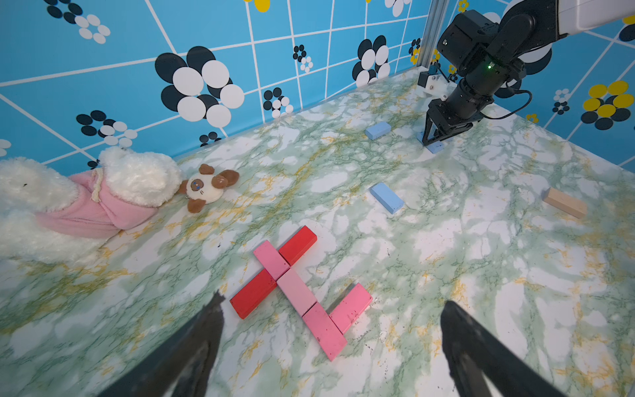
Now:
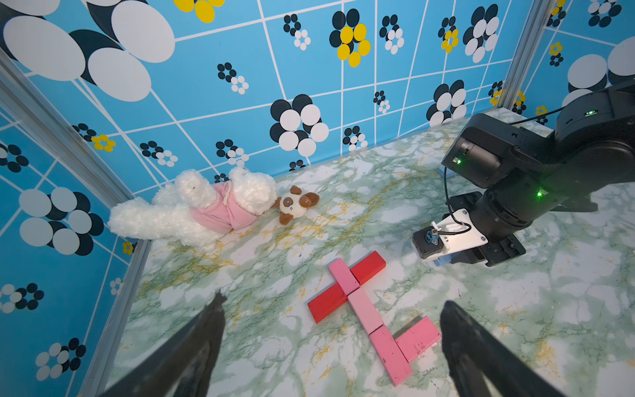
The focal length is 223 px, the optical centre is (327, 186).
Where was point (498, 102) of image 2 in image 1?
[418, 60]
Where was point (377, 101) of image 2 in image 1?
[297, 58]
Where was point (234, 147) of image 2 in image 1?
[110, 121]
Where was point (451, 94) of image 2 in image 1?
[375, 51]
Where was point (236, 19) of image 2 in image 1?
out of view
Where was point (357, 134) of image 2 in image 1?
[280, 97]
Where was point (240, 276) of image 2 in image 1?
[139, 286]
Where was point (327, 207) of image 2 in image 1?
[249, 185]
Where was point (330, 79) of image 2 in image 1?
[233, 26]
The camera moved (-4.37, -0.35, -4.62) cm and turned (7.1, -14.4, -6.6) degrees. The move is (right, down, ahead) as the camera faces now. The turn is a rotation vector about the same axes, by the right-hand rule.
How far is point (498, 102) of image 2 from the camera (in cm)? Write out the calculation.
Same point in image 1: (418, 60)
Lens distortion: small, but non-square pixels can throw off triangulation
Depth ≈ 82.7 cm
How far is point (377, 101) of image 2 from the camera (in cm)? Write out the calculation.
Same point in image 1: (297, 58)
Lens distortion: small, but non-square pixels can throw off triangulation
Depth ≈ 66.0 cm
